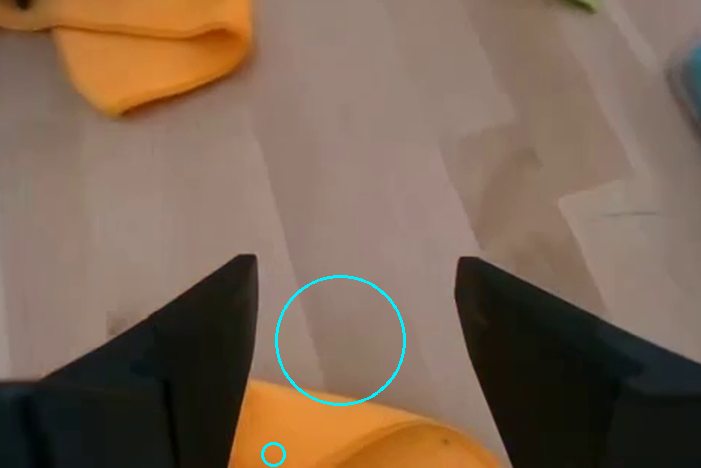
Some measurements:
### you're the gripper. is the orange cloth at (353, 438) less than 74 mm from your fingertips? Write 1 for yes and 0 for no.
0

